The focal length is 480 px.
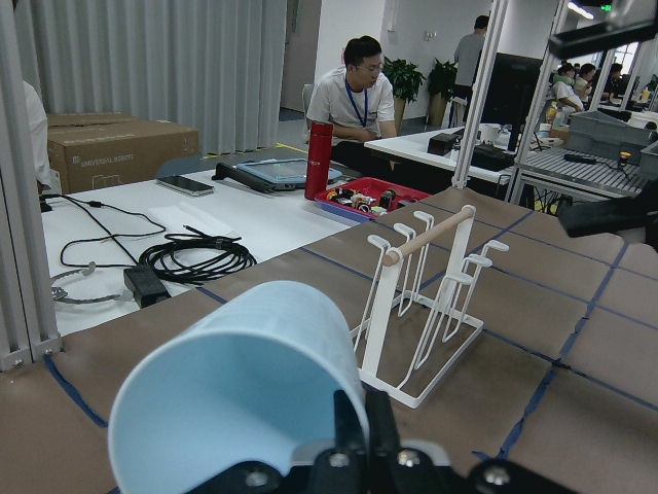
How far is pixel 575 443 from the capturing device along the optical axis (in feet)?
1.747

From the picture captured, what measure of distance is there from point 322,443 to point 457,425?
45.2 cm

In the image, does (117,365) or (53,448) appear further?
(117,365)

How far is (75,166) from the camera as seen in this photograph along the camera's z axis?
2637mm

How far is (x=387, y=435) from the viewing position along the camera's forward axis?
0.128m

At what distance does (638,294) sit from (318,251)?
0.620m

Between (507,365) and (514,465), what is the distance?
1.926 feet

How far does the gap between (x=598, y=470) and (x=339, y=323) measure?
46.0 centimetres

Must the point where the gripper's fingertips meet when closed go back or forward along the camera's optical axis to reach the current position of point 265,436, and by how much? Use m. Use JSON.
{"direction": "forward", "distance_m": 0.025}

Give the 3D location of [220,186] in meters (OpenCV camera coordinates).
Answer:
(-0.330, -0.185, 1.416)

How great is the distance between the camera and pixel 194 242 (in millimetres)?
1021

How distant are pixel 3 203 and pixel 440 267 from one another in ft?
2.302

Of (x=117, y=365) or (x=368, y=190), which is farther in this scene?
(x=368, y=190)

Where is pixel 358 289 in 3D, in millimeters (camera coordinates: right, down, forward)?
(44, 68, 793)

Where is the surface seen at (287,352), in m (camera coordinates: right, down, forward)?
(-0.019, 0.045, 0.209)

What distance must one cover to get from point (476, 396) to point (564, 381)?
0.143m

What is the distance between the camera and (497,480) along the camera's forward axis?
104mm

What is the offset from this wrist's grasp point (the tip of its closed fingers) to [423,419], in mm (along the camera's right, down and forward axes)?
(90, 134, 376)

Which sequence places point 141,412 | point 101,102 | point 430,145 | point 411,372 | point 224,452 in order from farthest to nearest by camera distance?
point 101,102, point 430,145, point 411,372, point 224,452, point 141,412

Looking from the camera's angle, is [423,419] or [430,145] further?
[430,145]

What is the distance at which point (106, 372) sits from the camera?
0.541 metres

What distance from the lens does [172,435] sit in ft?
0.522

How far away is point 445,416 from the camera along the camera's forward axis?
1.791 feet

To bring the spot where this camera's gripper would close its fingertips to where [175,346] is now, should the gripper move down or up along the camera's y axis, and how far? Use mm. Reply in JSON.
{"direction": "up", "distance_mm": 28}

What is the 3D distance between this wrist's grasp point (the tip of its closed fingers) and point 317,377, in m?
0.048

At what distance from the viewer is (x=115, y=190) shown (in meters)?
1.283

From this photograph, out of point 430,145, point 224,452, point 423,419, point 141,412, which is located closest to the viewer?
point 141,412
